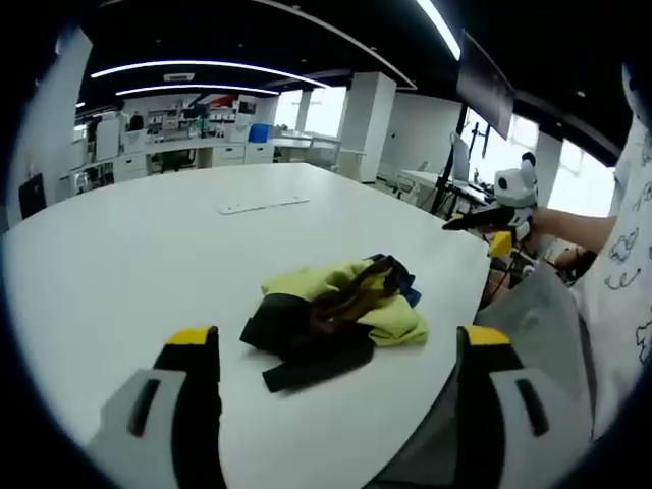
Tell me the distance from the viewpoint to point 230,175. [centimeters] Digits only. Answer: 83.2
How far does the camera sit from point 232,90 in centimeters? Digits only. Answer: 518.4
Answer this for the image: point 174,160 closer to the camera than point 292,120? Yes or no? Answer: yes
